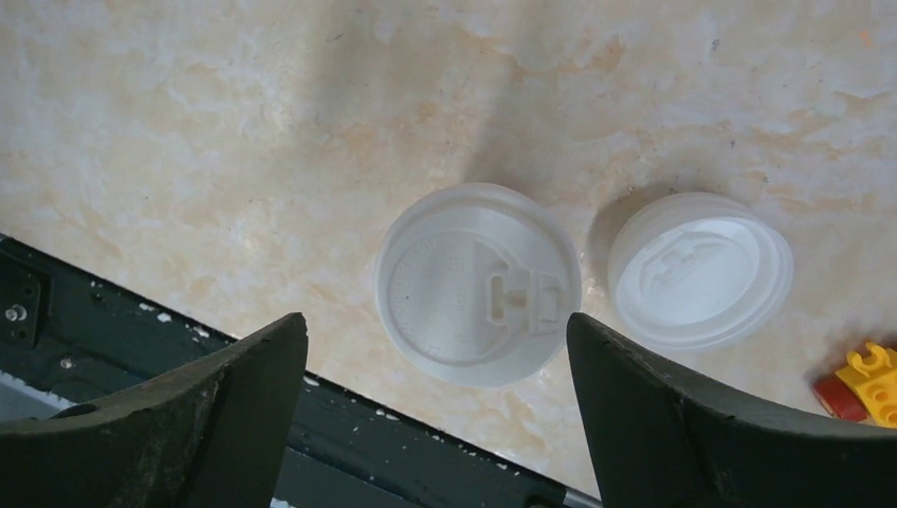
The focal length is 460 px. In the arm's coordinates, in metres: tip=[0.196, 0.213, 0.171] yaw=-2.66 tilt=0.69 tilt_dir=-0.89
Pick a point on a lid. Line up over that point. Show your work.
Lid: pixel (477, 283)
Where the gripper would land: (454, 287)
Offset right in the picture ≈ 0.009 m
Offset up in the picture ≈ 0.003 m
Picture right, in the arm's axes = (cos(yaw), sin(yaw)) = (cos(-2.66), sin(-2.66)) = (-0.886, -0.463)
Picture up, in the arm's axes = (-sin(yaw), cos(yaw)) = (0.463, -0.886)
Move = offset right × picture right + offset up × picture up = 0.009 × (-0.886, -0.463) + 0.003 × (0.463, -0.886) = (-0.007, -0.007) m
Target = tip + move = (0.196, 0.213) + (-0.007, -0.007) = (0.189, 0.206) m
Distance to move = √((-0.007)² + (-0.007)²) = 0.010 m
Lined up before moving (within 0.02 m)? 0.010 < 0.02, so yes
